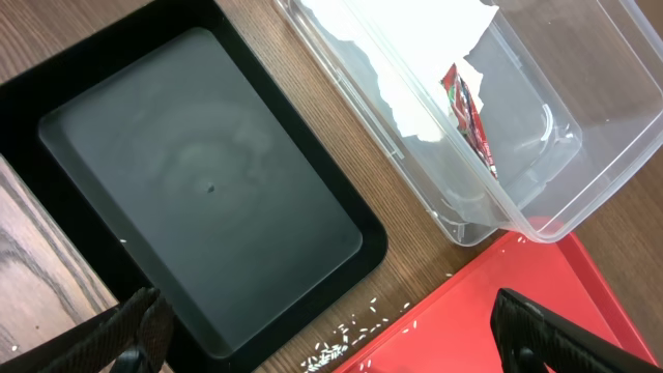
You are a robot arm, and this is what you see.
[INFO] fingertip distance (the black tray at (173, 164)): 23.9 centimetres
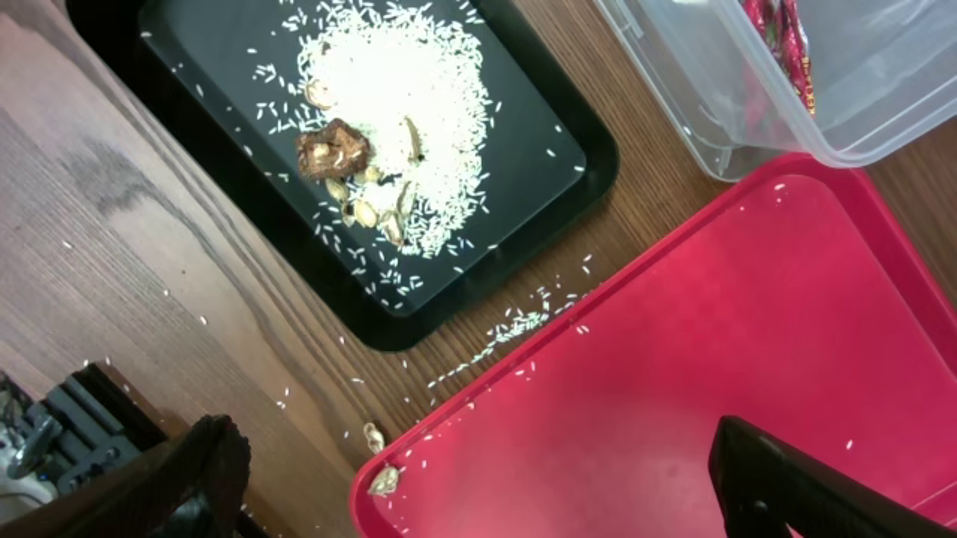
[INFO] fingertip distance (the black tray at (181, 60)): 31.5 centimetres
